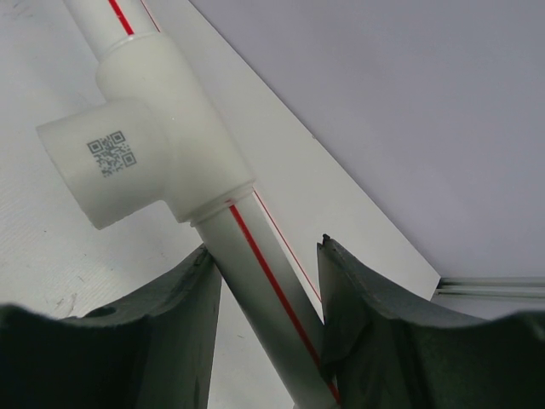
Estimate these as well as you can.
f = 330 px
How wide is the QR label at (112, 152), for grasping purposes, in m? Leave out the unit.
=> 0.010
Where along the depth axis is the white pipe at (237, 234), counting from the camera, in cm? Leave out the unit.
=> 11.6
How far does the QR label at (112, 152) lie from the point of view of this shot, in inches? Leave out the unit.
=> 3.9
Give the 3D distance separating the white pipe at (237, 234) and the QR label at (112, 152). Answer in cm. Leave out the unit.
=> 4.7
